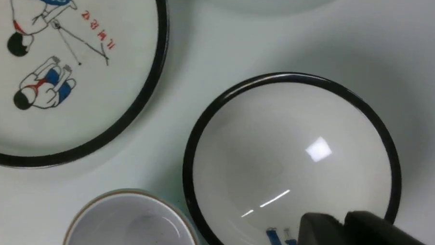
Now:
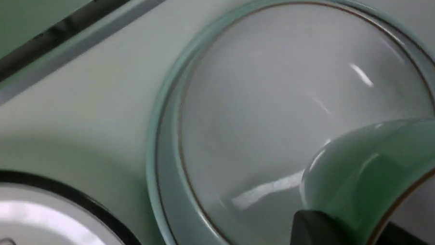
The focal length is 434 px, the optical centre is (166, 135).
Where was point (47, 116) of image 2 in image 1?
out of view
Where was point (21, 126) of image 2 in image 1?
out of view
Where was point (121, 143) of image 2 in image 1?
out of view
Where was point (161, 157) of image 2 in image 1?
out of view
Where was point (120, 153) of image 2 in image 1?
out of view
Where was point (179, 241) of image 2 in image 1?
out of view
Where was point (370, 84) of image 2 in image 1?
out of view
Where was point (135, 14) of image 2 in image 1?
out of view
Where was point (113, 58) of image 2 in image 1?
out of view
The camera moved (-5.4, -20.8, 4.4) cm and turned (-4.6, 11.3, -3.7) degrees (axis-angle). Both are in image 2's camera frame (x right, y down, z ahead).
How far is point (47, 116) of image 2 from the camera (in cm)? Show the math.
In image 1: out of view, so can't triangulate
Depth: about 24.4 cm
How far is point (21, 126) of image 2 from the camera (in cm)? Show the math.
In image 1: out of view, so can't triangulate
Depth: about 24.2 cm
